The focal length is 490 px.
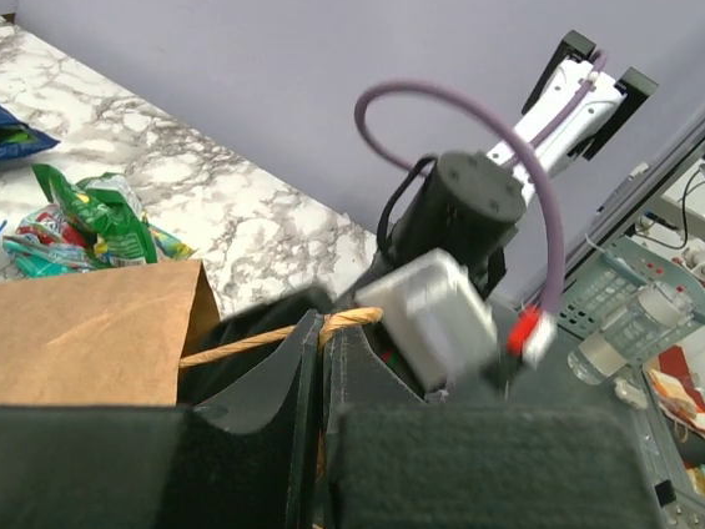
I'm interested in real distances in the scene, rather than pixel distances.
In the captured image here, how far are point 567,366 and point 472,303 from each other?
74.0cm

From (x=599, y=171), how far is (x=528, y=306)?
264 mm

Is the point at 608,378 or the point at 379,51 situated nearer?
the point at 379,51

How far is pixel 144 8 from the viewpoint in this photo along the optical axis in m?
0.78

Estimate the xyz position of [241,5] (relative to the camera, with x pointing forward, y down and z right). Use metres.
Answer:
(0.743, -0.398, -0.171)

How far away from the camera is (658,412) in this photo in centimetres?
87.3

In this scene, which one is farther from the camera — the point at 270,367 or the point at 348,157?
the point at 348,157

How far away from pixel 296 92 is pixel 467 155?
1.884ft

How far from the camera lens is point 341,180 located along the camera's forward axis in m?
0.86

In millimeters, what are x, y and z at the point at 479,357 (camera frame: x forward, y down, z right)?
(190, 36, 49)

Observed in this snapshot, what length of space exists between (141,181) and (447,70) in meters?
0.47

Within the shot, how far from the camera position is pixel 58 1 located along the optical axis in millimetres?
806

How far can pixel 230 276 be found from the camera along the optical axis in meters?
0.61

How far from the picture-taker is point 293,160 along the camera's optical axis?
85.6cm

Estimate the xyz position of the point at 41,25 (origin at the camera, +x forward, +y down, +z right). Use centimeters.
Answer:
(83.5, -41.5, -54.0)

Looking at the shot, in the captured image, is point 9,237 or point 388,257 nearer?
point 388,257

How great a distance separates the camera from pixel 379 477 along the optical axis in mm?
30

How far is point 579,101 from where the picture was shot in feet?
1.35

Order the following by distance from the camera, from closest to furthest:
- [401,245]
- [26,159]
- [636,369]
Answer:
[401,245]
[26,159]
[636,369]

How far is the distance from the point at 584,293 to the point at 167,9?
845 millimetres

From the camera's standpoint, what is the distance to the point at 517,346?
0.19m

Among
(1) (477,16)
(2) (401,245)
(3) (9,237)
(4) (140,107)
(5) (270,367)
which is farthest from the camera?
(4) (140,107)
